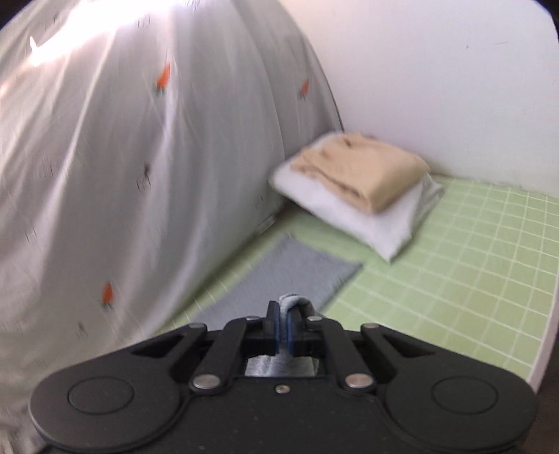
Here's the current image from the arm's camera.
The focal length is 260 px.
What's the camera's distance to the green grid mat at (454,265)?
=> Maybe 35.8 cm.
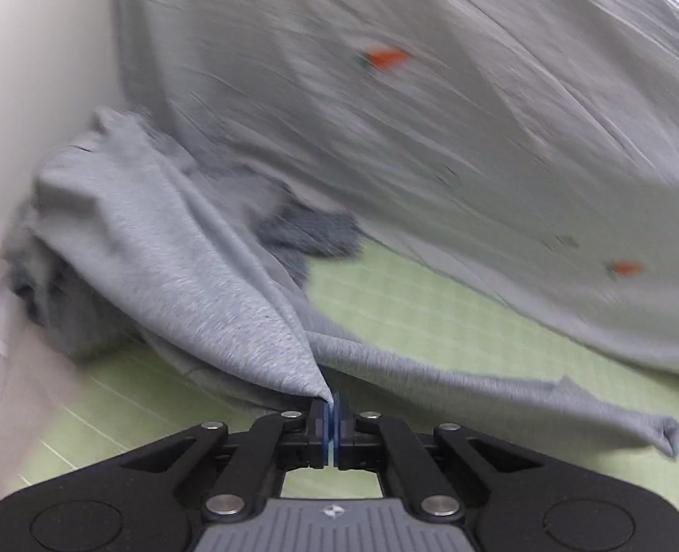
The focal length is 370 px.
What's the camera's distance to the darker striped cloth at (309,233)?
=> Maybe 53.6 cm.
